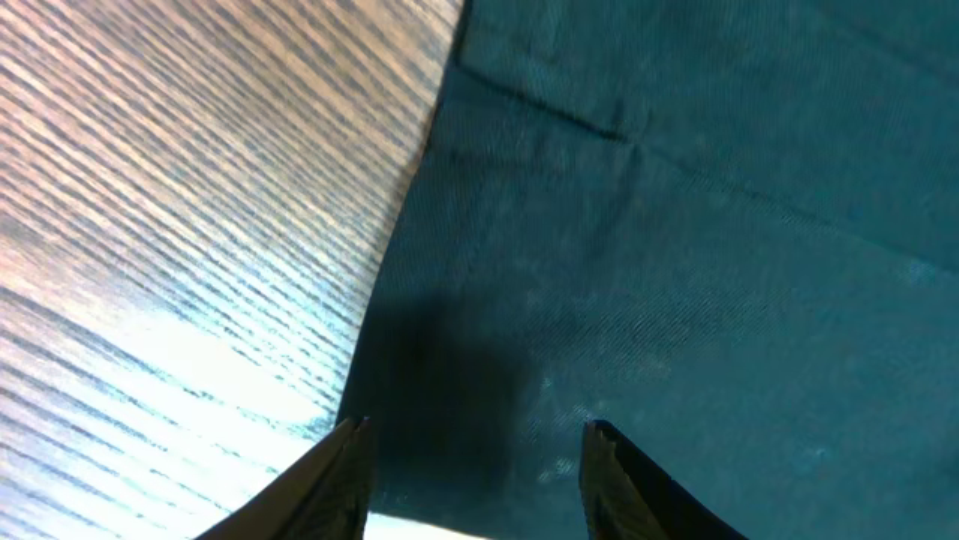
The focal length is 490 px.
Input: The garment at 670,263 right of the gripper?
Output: Yep.
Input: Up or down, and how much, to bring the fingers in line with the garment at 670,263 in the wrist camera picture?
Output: 18 millimeters up.
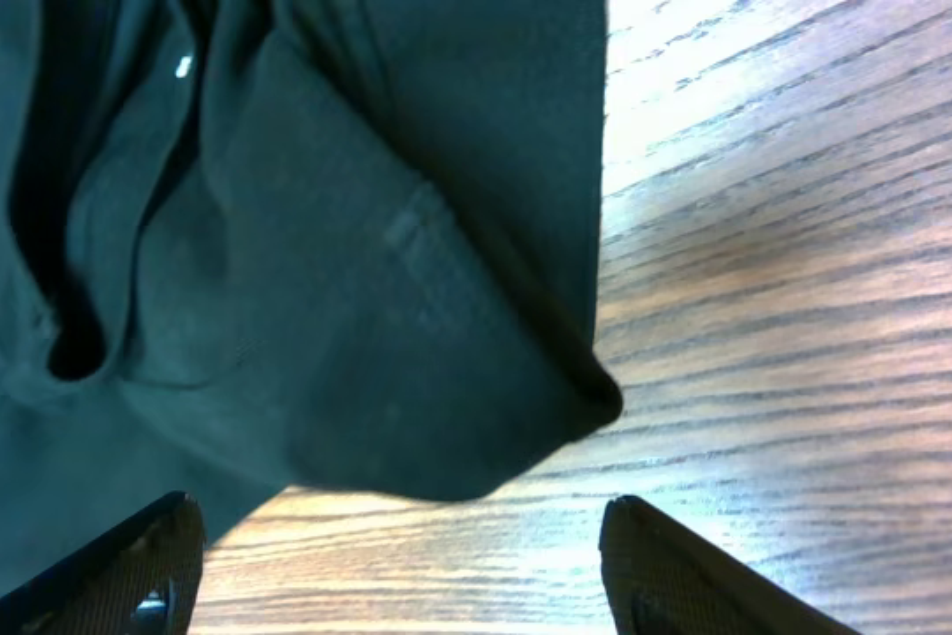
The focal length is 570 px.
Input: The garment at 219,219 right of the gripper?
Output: Nope.
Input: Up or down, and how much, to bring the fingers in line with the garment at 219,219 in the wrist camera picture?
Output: 36 millimeters up.
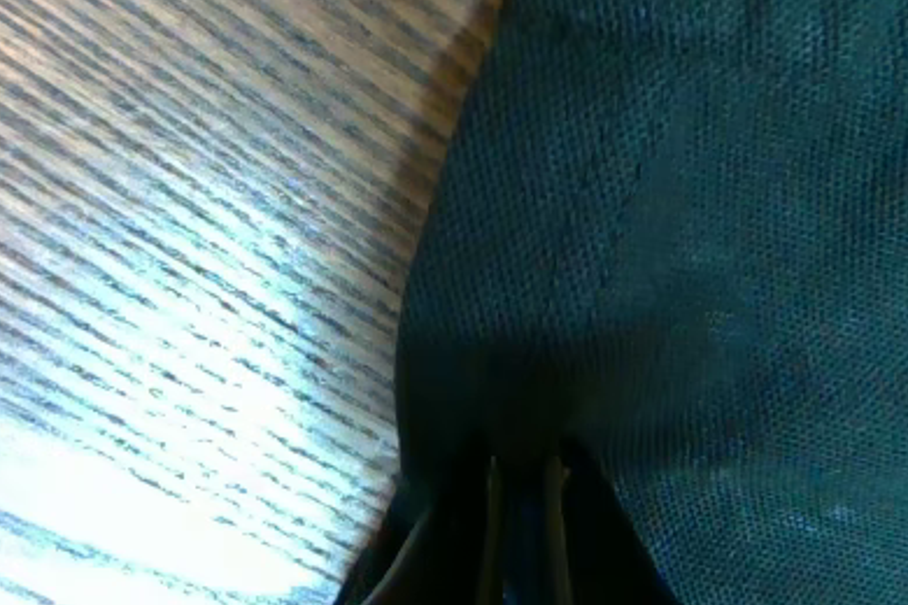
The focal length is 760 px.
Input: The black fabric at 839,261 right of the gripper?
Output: Yep.
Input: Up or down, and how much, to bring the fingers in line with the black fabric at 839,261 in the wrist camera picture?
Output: 26 millimeters up.
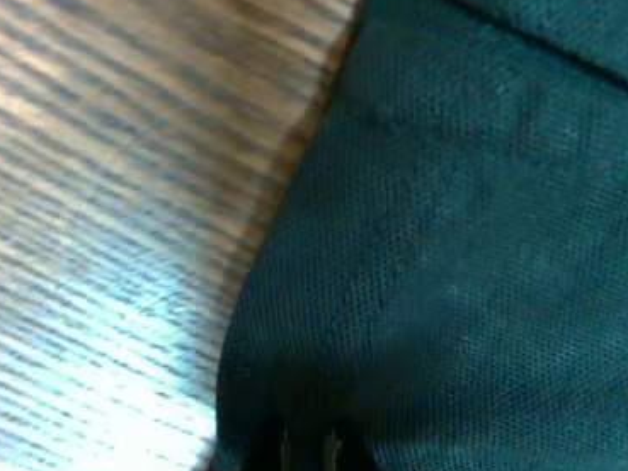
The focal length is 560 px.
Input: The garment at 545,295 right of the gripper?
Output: Yep.
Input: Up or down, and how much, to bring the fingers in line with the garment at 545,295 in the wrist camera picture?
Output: 26 millimeters up.
